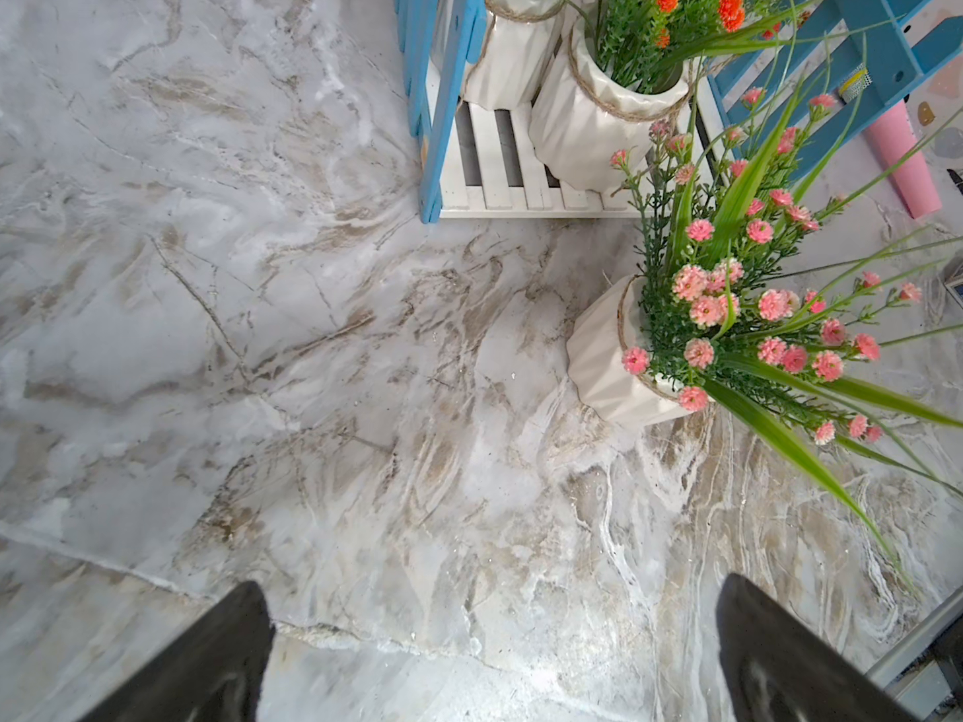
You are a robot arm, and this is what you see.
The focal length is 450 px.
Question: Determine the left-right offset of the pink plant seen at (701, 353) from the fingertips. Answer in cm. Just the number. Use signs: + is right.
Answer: 9.8

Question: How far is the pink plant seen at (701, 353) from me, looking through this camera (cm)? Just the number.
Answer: 21.1

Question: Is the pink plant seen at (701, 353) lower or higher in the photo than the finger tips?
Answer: higher

